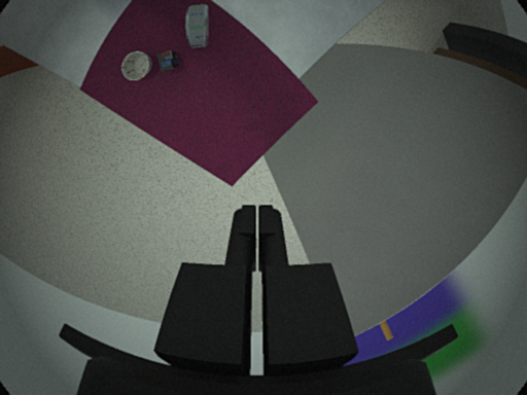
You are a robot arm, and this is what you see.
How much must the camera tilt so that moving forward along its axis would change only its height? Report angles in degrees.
41
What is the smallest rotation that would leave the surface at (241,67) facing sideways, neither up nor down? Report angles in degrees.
90
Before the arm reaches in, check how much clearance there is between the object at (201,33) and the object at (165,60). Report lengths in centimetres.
3.4
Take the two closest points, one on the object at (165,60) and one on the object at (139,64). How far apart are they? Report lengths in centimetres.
2.2
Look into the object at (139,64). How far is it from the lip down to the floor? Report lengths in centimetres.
4.5
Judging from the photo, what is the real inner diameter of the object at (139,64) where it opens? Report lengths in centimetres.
5.5
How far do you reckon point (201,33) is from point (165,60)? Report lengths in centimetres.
7.9
